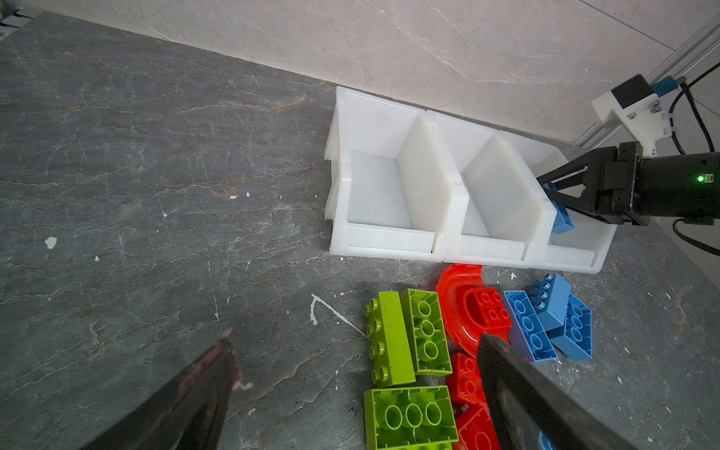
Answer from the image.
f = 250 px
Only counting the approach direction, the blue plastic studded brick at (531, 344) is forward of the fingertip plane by 102 mm.
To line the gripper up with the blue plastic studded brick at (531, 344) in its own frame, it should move 169 mm right and 127 mm down.
